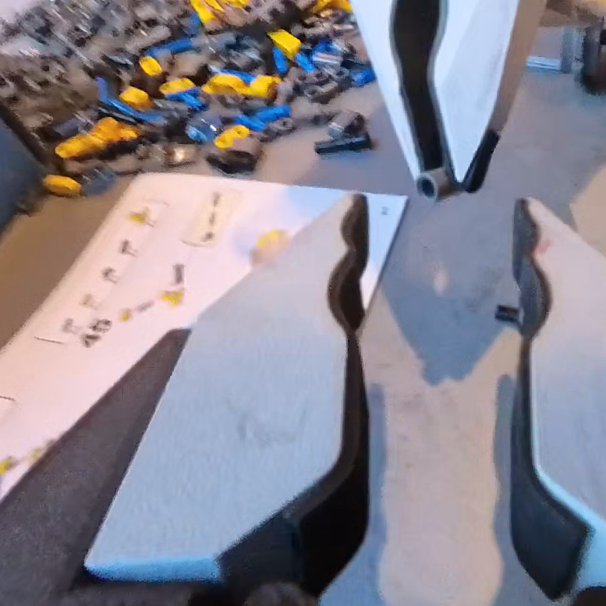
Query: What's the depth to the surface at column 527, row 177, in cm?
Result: 22.9 centimetres.
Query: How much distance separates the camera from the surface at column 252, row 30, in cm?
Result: 31.9 centimetres.
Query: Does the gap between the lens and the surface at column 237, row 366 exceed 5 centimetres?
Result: Yes.
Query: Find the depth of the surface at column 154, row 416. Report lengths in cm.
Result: 8.7 centimetres.
